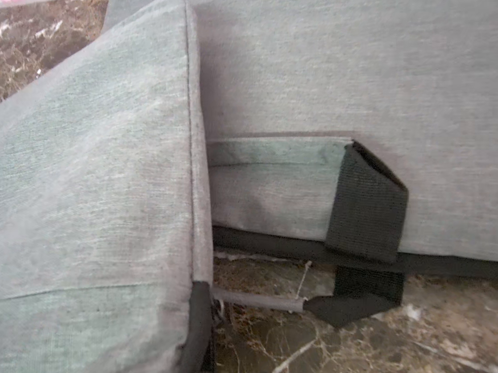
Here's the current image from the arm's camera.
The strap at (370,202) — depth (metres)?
About 0.17 metres.
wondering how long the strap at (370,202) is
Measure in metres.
Around 0.05 metres long.
